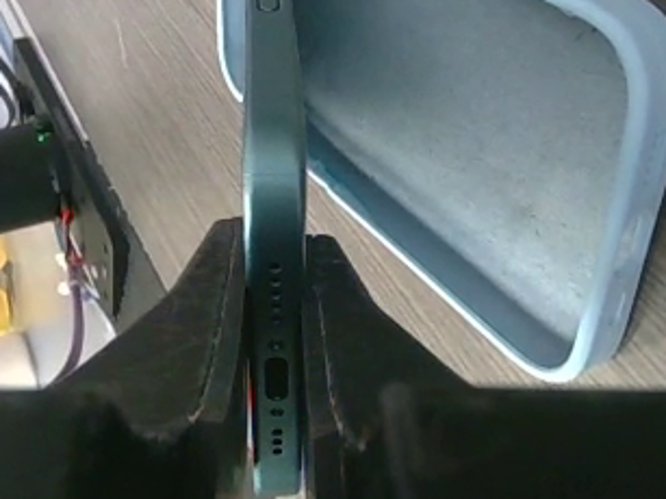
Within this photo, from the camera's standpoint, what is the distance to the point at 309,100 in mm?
230

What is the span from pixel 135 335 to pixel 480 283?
107 millimetres

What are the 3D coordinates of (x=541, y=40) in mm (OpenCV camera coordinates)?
(38, -38, 153)

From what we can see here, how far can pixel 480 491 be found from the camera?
0.033 metres

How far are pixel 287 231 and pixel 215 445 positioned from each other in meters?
0.037

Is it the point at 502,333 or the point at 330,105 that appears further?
the point at 330,105

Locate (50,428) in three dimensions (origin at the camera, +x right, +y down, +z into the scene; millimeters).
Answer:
(-12, 8, 38)

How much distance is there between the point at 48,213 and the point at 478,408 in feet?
1.636

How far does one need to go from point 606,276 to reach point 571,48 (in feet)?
0.131

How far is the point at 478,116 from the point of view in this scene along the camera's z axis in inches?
6.88

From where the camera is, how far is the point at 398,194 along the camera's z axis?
20.4 cm

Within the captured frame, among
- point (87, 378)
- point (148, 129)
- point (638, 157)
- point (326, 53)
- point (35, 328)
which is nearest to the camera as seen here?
point (87, 378)

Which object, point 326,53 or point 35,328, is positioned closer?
point 326,53

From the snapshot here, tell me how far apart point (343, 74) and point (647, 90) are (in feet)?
0.332

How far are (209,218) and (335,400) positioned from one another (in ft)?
0.860

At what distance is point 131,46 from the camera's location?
0.362 meters

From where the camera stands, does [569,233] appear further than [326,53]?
No

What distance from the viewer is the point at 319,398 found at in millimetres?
79

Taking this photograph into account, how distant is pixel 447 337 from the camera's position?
21.0 centimetres

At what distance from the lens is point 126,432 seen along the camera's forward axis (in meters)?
0.042

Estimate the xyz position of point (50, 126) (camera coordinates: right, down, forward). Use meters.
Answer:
(-0.169, -0.073, 0.497)

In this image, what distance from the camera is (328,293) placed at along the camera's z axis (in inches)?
4.31

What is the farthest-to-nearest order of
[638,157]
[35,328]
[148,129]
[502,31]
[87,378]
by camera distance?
[35,328]
[148,129]
[502,31]
[638,157]
[87,378]
